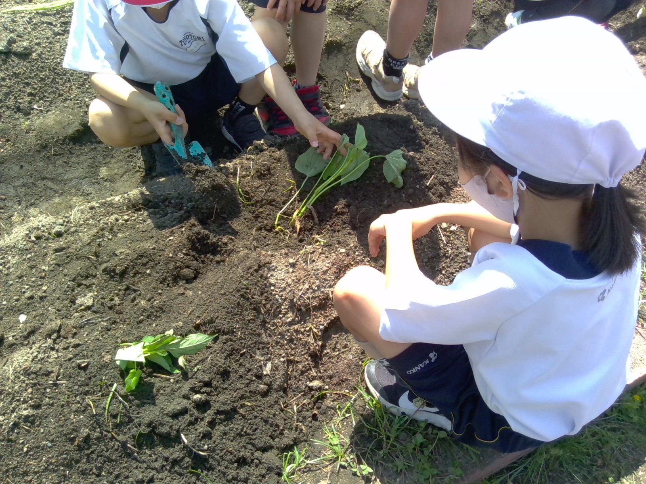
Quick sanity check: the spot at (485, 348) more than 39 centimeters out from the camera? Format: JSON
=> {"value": true}
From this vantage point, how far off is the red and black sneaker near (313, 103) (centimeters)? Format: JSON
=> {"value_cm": 146.3}
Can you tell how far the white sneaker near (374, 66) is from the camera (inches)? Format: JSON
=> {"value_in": 62.3}
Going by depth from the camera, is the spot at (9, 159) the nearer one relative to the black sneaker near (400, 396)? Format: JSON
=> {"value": false}
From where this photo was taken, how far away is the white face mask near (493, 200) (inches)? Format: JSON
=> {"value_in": 33.8}
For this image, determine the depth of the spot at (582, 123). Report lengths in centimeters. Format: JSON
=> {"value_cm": 68.6}
